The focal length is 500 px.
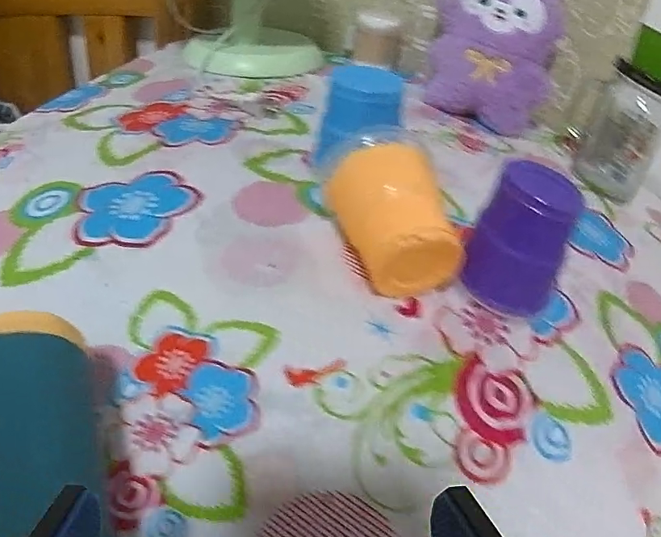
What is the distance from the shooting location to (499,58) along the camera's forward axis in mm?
472

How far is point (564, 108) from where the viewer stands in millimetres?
559

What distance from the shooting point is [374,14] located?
0.567m

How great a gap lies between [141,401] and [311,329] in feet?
0.310

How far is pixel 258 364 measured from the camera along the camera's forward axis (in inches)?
9.31

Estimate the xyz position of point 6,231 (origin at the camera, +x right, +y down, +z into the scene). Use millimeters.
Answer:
(-217, -34, 287)

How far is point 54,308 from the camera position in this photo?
0.243 metres

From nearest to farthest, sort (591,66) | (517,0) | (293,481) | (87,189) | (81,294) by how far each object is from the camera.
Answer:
(293,481) → (81,294) → (87,189) → (517,0) → (591,66)

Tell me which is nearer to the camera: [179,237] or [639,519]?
[639,519]

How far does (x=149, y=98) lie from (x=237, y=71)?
11.2 cm

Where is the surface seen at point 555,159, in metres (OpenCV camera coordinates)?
(0.249, -0.128, 0.504)

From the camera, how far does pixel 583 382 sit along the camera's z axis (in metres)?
0.264

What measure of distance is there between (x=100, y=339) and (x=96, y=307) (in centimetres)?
2.4

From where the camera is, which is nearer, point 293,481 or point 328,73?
point 293,481

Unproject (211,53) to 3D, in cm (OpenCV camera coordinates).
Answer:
(-12.8, -25.4, 52.9)

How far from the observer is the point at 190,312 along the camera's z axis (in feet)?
0.838

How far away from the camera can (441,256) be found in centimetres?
26.6

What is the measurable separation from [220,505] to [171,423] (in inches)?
1.78

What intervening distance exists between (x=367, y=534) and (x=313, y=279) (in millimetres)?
148

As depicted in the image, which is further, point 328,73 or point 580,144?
point 328,73

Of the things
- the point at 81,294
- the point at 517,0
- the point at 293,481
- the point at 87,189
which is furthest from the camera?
the point at 517,0

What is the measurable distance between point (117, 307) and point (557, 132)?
0.556m

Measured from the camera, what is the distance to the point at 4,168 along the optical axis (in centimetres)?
34.6
